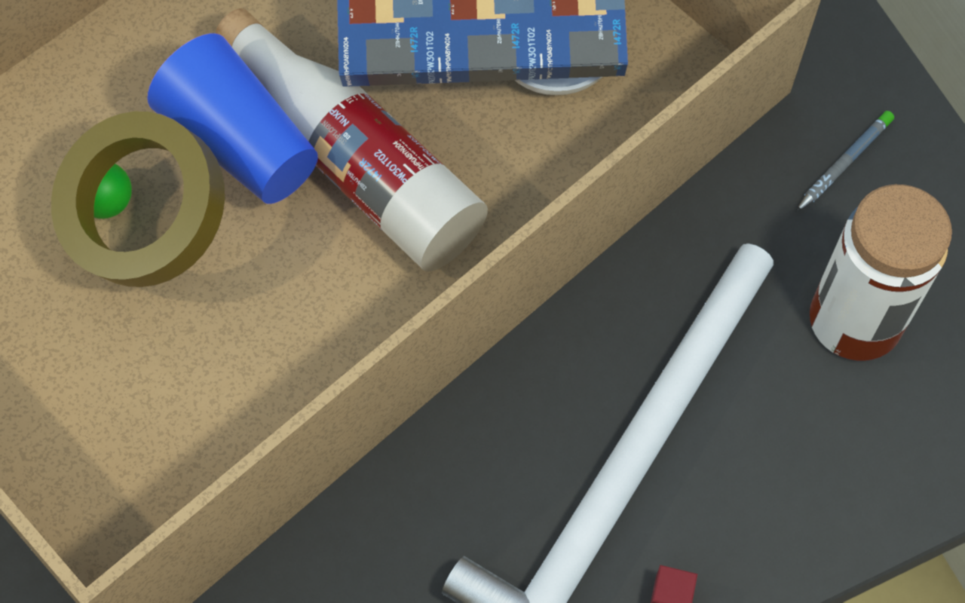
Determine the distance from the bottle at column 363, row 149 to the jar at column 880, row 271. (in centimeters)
34.1
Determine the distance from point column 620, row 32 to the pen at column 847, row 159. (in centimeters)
19.2
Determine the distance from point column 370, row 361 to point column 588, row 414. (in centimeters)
18.1
